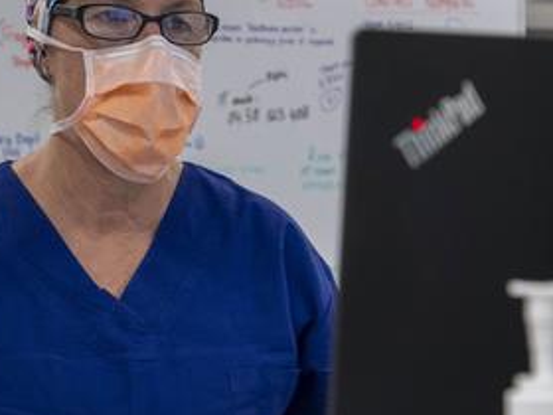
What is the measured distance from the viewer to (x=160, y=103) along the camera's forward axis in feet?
4.67

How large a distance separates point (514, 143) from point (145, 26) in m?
0.98

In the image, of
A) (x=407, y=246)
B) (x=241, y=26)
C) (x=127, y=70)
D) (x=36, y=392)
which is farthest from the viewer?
(x=241, y=26)

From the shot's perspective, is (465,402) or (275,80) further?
(275,80)

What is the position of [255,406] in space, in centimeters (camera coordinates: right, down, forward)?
(-2, 21, 118)

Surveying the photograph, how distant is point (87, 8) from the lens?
1332mm

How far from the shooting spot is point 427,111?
0.43 m

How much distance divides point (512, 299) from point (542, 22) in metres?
3.28

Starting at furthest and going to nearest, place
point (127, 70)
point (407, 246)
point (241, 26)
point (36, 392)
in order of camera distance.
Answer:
point (241, 26), point (127, 70), point (36, 392), point (407, 246)

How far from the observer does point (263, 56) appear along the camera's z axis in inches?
111

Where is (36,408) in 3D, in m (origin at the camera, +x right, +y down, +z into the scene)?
(-0.24, 0.20, 1.12)

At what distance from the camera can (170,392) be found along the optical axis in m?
1.17

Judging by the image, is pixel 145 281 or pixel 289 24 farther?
pixel 289 24

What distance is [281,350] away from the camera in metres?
1.22

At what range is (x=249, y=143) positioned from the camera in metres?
2.79

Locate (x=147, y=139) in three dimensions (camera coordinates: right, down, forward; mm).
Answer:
(-164, -86, 1395)

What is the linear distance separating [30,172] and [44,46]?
217 millimetres

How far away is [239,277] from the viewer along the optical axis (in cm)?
127

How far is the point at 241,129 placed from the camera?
278 cm

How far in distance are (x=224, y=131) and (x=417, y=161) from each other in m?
2.35

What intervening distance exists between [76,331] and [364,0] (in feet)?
6.30

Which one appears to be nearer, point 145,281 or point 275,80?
point 145,281

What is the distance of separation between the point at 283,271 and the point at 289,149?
5.11 ft
